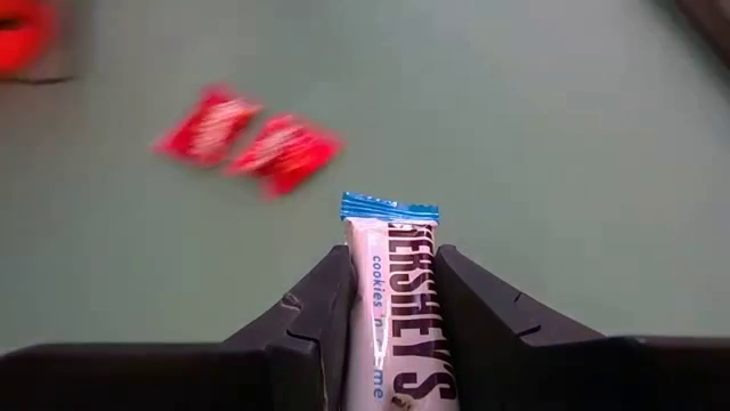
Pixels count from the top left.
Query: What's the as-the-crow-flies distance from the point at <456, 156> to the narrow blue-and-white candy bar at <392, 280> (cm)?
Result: My estimate is 25.2 centimetres.
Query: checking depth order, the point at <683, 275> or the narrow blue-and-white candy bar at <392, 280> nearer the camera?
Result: I'd say the narrow blue-and-white candy bar at <392, 280>.
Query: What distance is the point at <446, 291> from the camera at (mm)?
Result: The point at <446, 291> sits about 89 millimetres away.
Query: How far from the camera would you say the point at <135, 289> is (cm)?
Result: Roughly 31.8 centimetres from the viewpoint.
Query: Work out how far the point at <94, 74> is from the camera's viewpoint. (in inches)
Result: The camera is 15.1 inches from the point at <94, 74>.
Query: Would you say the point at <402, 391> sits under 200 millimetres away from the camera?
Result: Yes.
